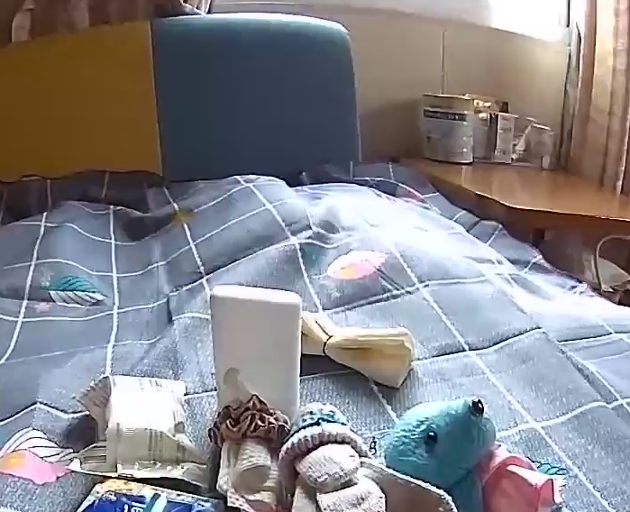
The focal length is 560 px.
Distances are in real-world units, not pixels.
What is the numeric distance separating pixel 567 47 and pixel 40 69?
4.653ft

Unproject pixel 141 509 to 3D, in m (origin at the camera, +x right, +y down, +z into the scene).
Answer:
(-0.089, 0.128, 0.252)

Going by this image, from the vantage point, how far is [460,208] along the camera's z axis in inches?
42.51

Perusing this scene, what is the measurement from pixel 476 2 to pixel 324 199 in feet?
3.533

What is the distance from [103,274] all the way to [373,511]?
20.46 inches

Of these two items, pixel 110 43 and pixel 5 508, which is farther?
pixel 110 43

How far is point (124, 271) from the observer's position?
668 millimetres

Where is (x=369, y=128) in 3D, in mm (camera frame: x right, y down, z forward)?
(141, -330, 1385)

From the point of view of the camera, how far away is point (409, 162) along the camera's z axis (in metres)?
1.311

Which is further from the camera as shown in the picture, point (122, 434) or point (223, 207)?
point (223, 207)

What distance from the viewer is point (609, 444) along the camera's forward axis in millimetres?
365

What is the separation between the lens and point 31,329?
516 mm

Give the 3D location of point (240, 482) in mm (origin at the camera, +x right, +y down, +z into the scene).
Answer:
(-40, 121, 276)

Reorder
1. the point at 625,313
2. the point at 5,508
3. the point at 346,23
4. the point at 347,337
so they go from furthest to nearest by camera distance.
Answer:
1. the point at 346,23
2. the point at 625,313
3. the point at 347,337
4. the point at 5,508

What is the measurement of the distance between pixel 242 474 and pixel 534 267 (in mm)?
714

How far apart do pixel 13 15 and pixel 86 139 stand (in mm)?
454

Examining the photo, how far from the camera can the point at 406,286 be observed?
56.1cm

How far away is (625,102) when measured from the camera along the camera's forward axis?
4.304 feet

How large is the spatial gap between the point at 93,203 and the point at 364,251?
1.529 ft

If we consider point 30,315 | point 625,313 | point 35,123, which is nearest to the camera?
point 30,315

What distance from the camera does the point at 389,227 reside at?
0.672 metres

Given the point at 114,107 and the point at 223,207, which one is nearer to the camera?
the point at 223,207

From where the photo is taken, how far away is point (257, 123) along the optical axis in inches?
39.71
